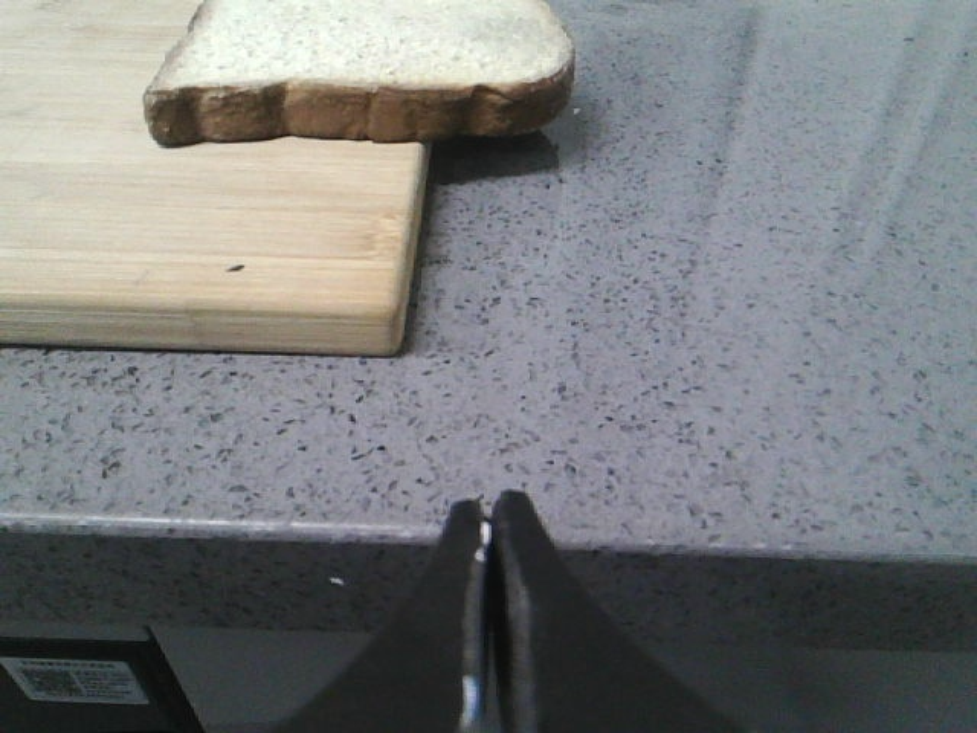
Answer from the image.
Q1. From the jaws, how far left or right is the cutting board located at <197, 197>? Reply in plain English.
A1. 8.5 cm left, roughly.

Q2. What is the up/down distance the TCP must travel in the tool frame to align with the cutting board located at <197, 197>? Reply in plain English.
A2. It's 3.6 cm up.

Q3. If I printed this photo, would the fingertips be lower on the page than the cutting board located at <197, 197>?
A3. Yes.

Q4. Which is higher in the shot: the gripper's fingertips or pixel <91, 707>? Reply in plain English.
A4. In the shot, the gripper's fingertips appear higher than pixel <91, 707>.

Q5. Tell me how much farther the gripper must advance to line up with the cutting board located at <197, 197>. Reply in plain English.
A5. That'd be 11.8 cm.

